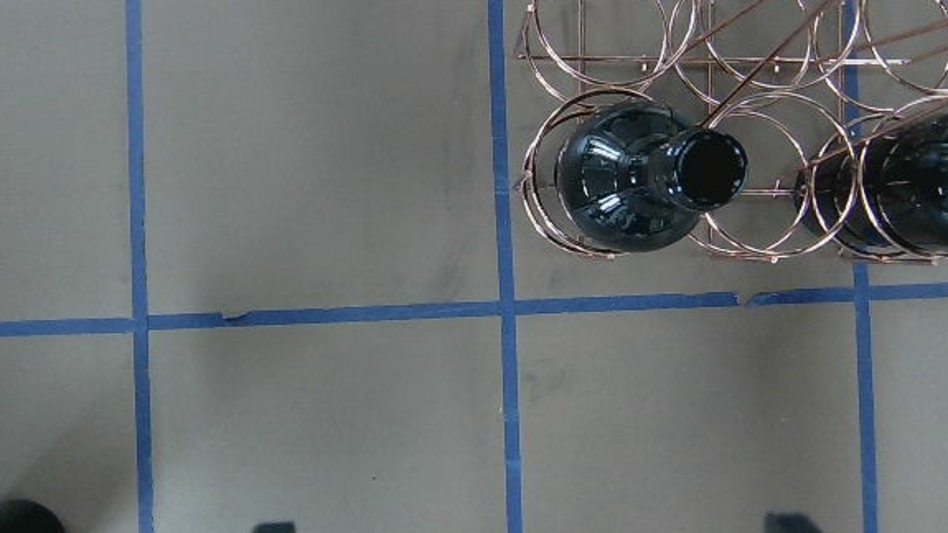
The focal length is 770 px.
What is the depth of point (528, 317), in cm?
51.0
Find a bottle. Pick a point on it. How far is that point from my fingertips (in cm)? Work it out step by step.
Where the fingertips would meet: pixel (524, 528), depth ≈ 16.0 cm
Bottle: pixel (638, 174), depth ≈ 31.3 cm
Ahead = object depth - fingertip depth = 31.3 - 16.0 = 15.3 cm
Right of the fingertips ≈ 5.8 cm
Down from the fingertips ≈ -9.0 cm
Straight-line distance = √(ahead² + right² + down²) = √(15.3² + 5.8² + (-9.0)²) = 18.7 cm
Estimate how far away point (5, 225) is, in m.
0.510
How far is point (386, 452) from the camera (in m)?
0.509
